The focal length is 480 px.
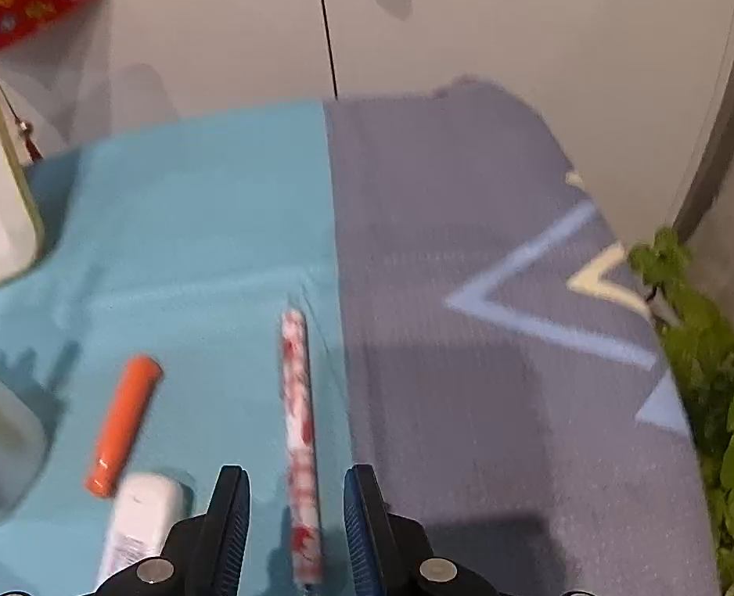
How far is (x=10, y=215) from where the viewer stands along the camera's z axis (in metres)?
0.238

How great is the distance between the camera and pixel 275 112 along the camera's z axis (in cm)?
35.0

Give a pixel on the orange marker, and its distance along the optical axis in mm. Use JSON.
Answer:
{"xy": [124, 424], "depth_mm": 181}

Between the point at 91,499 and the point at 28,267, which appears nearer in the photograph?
the point at 91,499

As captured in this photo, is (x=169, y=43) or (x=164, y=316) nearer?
(x=164, y=316)

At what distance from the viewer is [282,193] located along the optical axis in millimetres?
283

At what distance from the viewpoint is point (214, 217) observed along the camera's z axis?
273mm

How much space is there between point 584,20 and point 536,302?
43.7 cm

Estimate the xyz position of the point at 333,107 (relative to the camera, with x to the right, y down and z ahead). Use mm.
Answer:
(-22, -145, 347)

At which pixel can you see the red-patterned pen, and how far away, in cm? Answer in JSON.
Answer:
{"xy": [301, 439], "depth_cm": 17.8}

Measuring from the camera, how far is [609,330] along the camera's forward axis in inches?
8.32

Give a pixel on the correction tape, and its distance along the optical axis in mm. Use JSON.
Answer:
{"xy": [139, 525], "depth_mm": 145}

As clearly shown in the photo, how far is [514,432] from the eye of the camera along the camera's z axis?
0.183 m

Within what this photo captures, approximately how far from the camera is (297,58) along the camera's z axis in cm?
50.5

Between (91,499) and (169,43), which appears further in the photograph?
(169,43)

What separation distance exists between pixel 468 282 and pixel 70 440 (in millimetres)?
204

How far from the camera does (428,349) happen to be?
8.23 inches

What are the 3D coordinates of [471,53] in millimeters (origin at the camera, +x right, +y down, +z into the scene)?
(127, -283, 500)

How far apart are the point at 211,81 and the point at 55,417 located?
1.502ft

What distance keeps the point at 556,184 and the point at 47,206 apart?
0.355 meters
